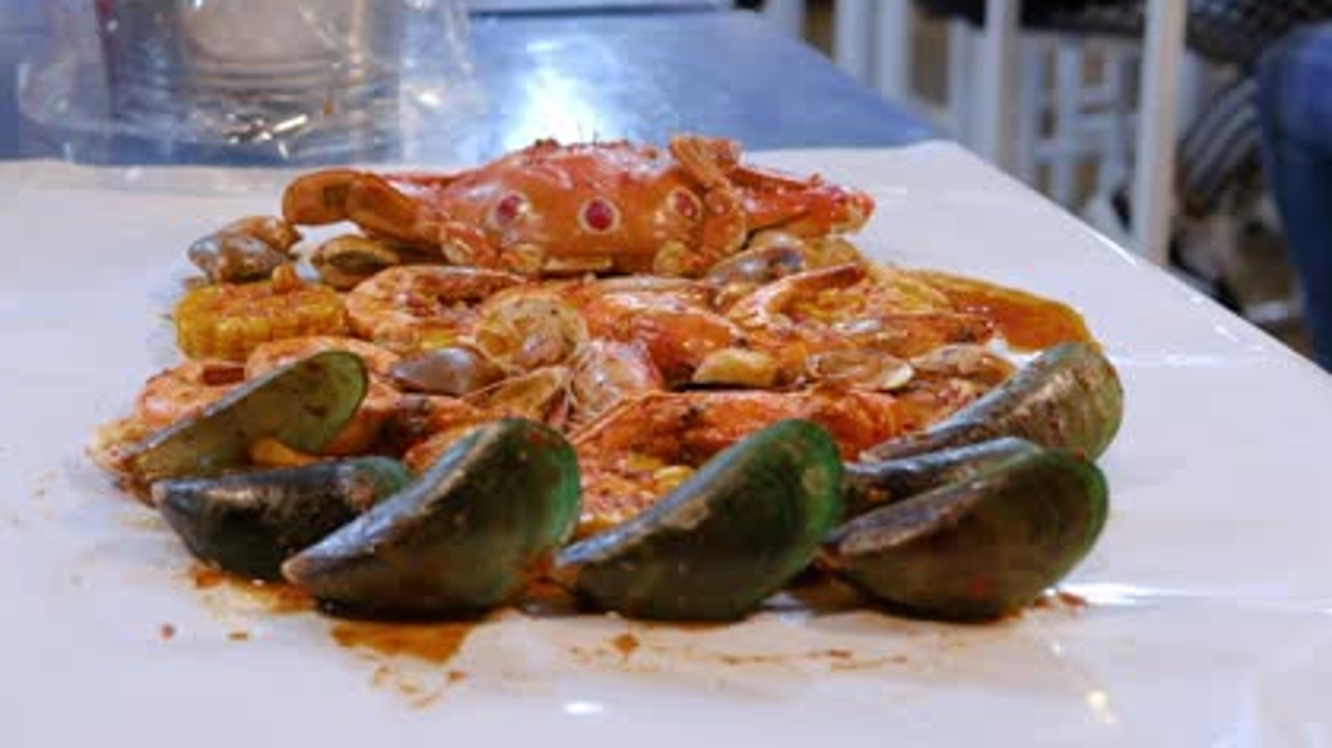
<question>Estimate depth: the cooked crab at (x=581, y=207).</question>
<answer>about 1.36 m</answer>
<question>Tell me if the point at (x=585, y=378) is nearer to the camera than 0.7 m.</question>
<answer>nope</answer>
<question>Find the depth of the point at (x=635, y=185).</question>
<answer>about 1.37 m</answer>
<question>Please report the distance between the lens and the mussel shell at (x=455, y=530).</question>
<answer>about 0.98 m</answer>
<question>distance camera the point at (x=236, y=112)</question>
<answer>about 1.64 m</answer>
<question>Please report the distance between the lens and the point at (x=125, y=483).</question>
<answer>about 1.11 m</answer>
